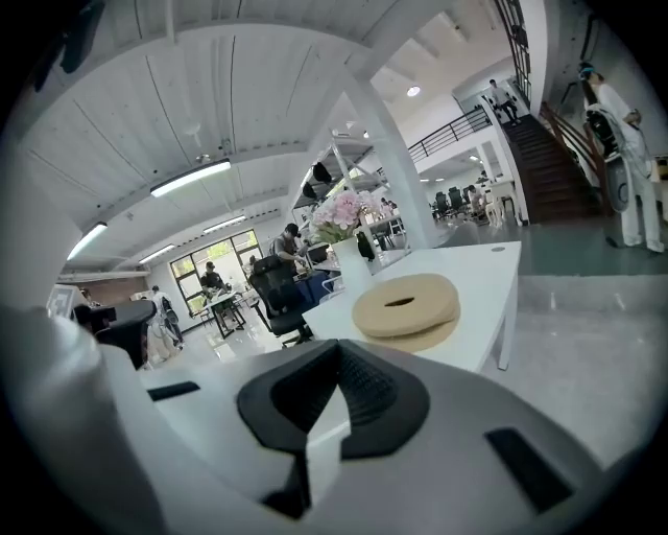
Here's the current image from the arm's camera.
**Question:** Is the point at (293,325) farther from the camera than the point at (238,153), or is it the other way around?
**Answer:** the point at (238,153)

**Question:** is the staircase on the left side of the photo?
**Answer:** no, it's on the right side.

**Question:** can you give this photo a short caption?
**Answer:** wide-angle view of a busy white workshop

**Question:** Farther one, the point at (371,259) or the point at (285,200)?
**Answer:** the point at (285,200)

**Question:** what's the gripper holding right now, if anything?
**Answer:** nothing, it's empty

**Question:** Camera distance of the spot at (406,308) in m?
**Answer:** approximately 0.27 meters

